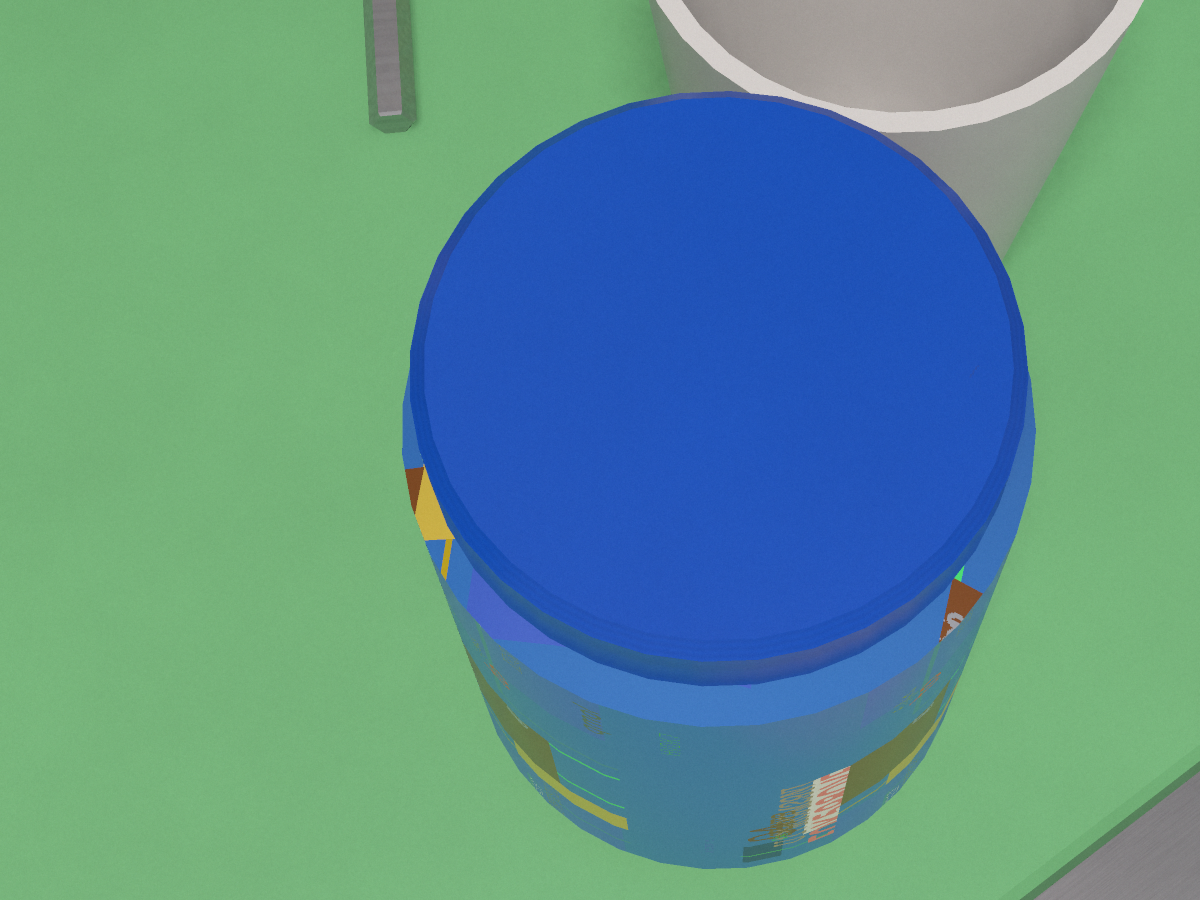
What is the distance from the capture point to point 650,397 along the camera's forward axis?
0.888 feet

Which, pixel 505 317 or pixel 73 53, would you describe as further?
pixel 73 53

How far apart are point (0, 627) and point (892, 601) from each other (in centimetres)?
19.0

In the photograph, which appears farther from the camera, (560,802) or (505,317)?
(560,802)

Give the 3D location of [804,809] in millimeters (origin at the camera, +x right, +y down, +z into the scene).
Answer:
(30, 52, 331)

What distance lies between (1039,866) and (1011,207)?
108mm

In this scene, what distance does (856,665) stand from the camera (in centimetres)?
27.5

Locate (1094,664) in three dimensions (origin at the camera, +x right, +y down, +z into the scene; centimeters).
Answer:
(8.3, 3.6, 38.1)

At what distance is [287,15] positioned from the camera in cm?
43.3

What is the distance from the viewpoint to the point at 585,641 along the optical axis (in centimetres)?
26.6

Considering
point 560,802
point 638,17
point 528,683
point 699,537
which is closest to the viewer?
point 699,537

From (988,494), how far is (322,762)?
6.12 inches

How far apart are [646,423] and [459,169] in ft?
0.528

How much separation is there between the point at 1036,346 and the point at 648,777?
13.3 cm

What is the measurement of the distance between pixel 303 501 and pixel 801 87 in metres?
0.114

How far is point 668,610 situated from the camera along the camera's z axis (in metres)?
0.261

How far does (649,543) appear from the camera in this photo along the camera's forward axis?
26.4 centimetres

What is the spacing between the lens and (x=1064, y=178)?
413 mm

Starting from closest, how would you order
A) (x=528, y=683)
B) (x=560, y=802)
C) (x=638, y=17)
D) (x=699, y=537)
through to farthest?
1. (x=699, y=537)
2. (x=528, y=683)
3. (x=560, y=802)
4. (x=638, y=17)

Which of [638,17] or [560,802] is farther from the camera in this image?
[638,17]

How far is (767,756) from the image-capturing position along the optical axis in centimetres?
29.3

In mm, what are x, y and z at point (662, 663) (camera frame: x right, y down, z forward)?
(7, 25, 264)

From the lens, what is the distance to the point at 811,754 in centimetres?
29.8
